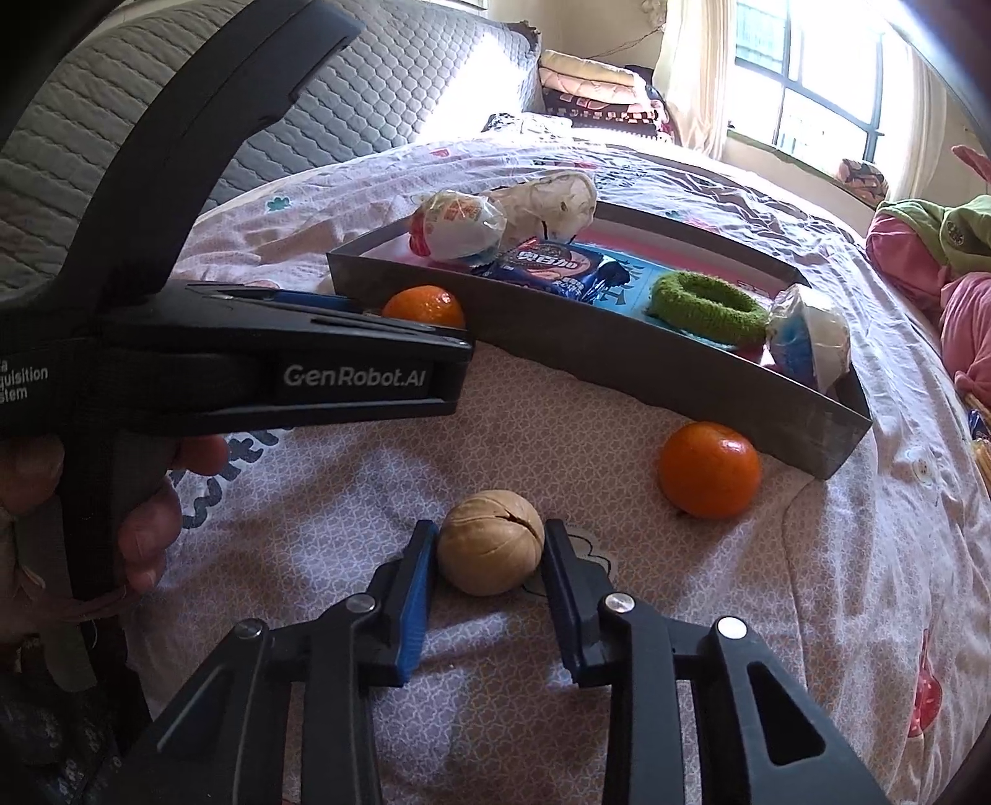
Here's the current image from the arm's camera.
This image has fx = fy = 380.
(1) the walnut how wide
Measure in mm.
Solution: Around 30 mm.
